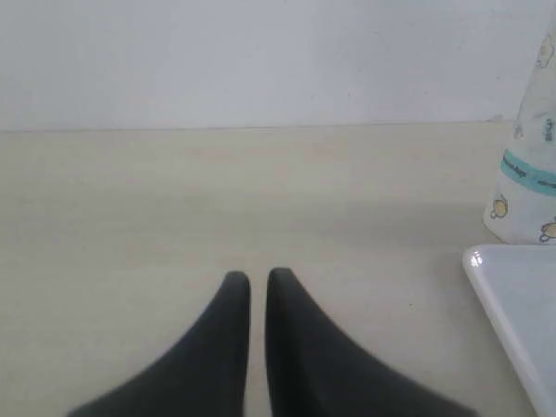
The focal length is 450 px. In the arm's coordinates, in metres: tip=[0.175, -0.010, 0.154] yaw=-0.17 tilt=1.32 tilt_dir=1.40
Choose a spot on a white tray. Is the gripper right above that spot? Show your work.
White tray: pixel (511, 277)
Going straight down, the gripper lands: below the picture
Offset right in the picture: about 0.214 m
Offset up in the picture: about 0.203 m
Picture right, in the arm's axes = (cos(yaw), sin(yaw)) = (cos(-0.17), sin(-0.17)) = (0.986, -0.169)
Picture up, in the arm's axes = (-sin(yaw), cos(yaw)) = (0.169, 0.986)
Move = offset right * picture right + offset up * picture up = 0.214 * (0.986, -0.169) + 0.203 * (0.169, 0.986) = (0.245, 0.164) m
Target = tip + move = (0.175, -0.010) + (0.245, 0.164) = (0.420, 0.154) m
Length of the move = sqrt(0.245^2 + 0.164^2) = 0.295 m
Lined up (within 0.02 m)? 0.295 >= 0.02, so no
